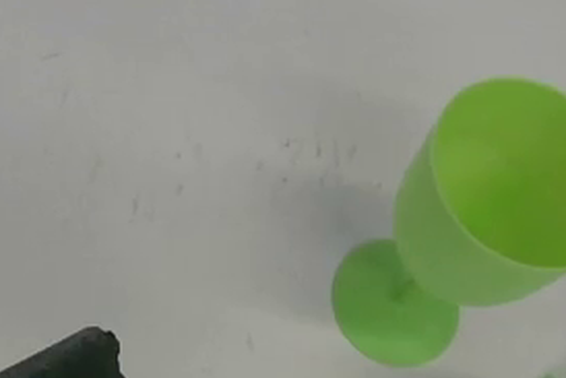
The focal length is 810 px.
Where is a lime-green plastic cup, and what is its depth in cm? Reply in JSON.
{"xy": [513, 193], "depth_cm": 37.5}
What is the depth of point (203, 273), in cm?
43.3
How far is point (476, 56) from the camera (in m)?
0.544
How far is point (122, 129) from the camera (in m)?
0.451
